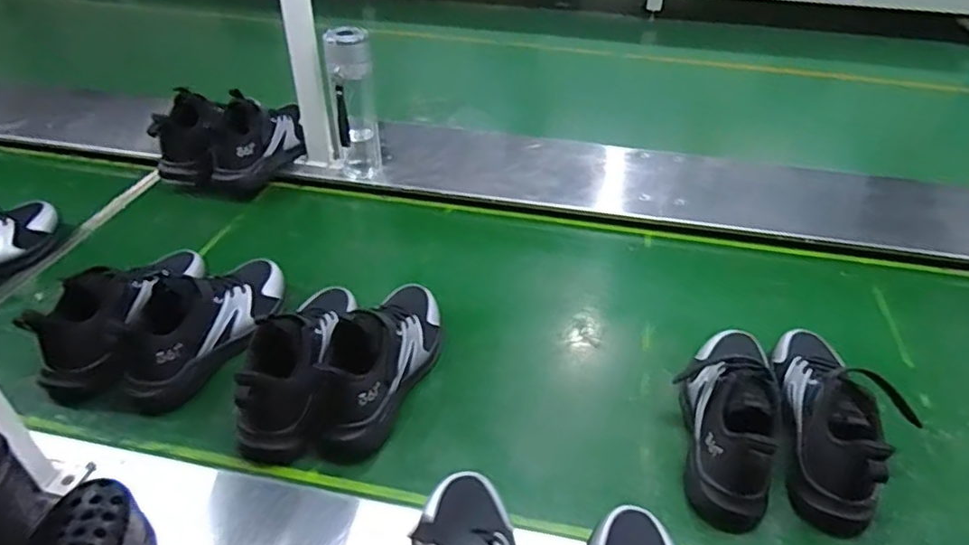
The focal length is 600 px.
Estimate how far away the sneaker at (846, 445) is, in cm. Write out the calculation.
Edge pixels: (822, 337), (822, 532)
Real size across the line of sight ≈ 20.5 cm
Apparent size = 532 − 337 = 195 px
Depth = focal length × real size ÷ apparent size = 600 × 20.5 ÷ 195 = 63.1 cm
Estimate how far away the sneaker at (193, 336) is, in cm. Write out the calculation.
Edge pixels: (128, 399), (276, 263)
Real size across the line of sight ≈ 24.6 cm
Apparent size = √((276 − 128)² + (399 − 263)²) = 201 px
Depth = focal length × real size ÷ apparent size = 600 × 24.6 ÷ 201 = 73.4 cm
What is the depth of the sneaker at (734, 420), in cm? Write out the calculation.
Edge pixels: (723, 330), (738, 534)
Real size across the line of sight ≈ 21.7 cm
Apparent size = √((738 − 723)² + (534 − 330)²) = 205 px
Depth = focal length × real size ÷ apparent size = 600 × 21.7 ÷ 205 = 63.5 cm
